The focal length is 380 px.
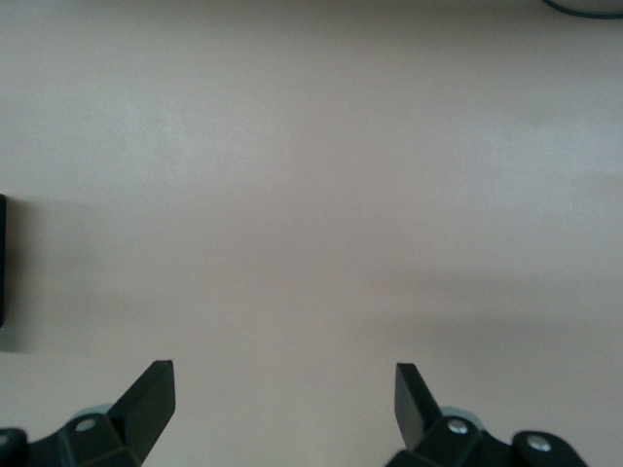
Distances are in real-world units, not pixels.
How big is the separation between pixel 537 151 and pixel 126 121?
593 millimetres

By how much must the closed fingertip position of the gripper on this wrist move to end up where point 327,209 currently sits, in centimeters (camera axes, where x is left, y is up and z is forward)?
(-3.1, 9.7, 38.5)

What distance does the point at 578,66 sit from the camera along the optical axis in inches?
20.39

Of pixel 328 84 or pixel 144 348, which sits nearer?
pixel 328 84

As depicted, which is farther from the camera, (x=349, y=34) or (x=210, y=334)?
(x=210, y=334)

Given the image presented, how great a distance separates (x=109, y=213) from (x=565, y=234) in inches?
26.45

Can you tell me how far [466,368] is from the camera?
1.877ft

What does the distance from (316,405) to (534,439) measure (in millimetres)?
534

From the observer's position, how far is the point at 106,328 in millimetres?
576

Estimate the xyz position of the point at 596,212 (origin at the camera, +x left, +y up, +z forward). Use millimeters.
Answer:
(-409, 33, 541)

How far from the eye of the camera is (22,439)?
11.8 cm

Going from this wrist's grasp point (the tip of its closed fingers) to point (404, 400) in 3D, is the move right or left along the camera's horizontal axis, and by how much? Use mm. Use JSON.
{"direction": "right", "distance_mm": 43}

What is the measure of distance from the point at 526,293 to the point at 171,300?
1.745ft

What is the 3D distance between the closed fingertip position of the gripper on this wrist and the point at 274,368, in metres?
0.442

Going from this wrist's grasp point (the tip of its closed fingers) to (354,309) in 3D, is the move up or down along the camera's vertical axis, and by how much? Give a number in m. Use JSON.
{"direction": "down", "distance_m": 0.052}

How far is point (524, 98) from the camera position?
1.722ft

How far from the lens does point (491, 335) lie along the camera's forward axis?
1.857ft

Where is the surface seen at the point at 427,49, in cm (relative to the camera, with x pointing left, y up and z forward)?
(-15.8, 25.9, 52.1)

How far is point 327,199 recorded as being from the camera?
548 mm

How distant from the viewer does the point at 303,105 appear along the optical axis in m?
0.533

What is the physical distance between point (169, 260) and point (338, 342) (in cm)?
28.2

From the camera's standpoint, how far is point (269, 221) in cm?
55.3

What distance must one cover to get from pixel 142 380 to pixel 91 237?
0.512m

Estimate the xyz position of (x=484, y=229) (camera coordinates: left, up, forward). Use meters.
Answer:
(-0.248, 0.009, 0.547)

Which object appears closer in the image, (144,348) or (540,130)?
(540,130)
